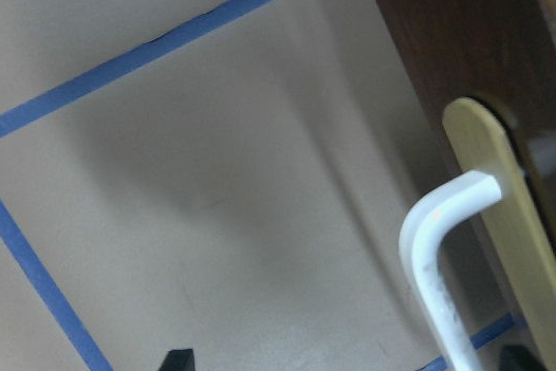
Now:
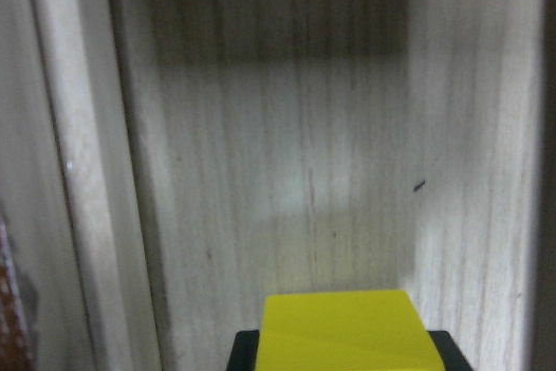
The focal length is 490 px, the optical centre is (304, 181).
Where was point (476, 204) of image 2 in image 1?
out of view
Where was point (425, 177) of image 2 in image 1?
out of view
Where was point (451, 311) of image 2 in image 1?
out of view
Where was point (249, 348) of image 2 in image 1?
on the gripper
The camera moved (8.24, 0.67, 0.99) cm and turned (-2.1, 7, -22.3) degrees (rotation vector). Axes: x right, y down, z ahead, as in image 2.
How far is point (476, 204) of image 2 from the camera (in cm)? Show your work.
Match in image 1: out of view, so can't triangulate
Depth ~ 17.6 cm
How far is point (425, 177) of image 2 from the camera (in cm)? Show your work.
Match in image 1: out of view, so can't triangulate
Depth ~ 17.0 cm
